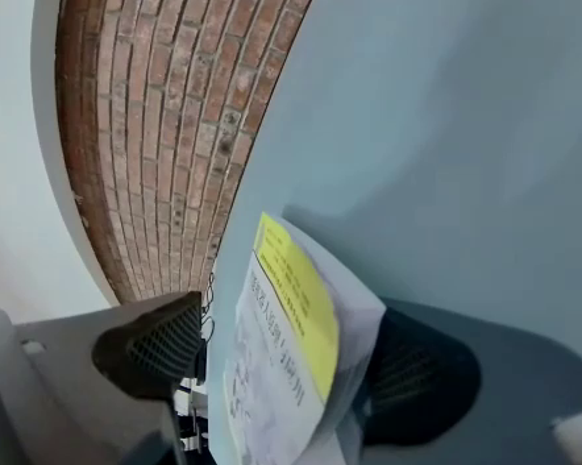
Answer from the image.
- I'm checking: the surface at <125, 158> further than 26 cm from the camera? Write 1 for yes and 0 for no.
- 1
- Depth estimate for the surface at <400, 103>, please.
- approx. 9.9 cm
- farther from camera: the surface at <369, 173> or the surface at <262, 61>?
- the surface at <262, 61>
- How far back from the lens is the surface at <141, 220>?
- approx. 71.0 cm
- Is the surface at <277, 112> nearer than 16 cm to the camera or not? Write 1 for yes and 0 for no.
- 0
